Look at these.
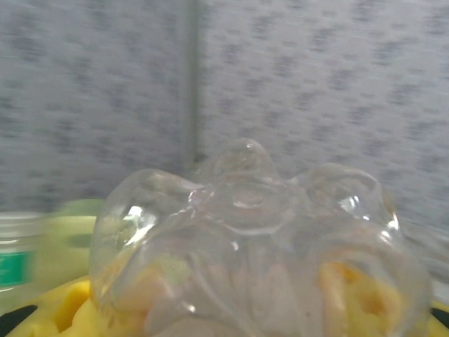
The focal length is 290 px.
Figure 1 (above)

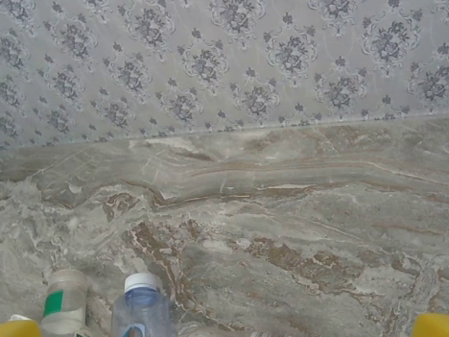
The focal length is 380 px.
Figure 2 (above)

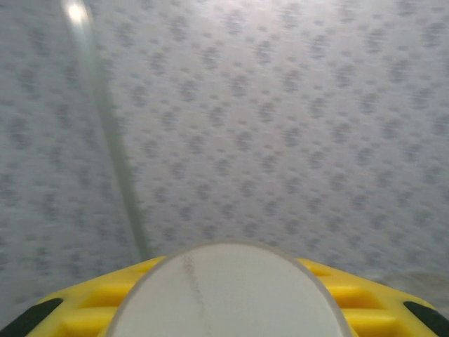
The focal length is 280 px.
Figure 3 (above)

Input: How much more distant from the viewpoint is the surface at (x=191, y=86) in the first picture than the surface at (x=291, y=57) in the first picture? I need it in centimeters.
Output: 10.6
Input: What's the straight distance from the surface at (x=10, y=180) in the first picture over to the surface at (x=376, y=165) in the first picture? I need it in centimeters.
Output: 67.0
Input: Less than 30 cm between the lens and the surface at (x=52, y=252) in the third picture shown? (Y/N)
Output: N
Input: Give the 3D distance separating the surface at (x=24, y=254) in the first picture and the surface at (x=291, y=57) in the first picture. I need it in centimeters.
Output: 53.5
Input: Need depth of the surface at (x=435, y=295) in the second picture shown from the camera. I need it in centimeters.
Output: 32.7
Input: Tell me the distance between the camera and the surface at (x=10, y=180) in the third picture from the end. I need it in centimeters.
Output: 33.2
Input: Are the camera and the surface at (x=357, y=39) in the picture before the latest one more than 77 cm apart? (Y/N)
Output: N
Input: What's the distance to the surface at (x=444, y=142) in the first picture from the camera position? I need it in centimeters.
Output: 55.9
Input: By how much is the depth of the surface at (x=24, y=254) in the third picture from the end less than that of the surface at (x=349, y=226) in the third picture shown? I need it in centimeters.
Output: 47.1
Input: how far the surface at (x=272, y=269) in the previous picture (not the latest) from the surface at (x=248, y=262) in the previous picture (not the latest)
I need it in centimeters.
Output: 2.7
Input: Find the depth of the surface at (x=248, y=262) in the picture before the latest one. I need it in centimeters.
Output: 39.8
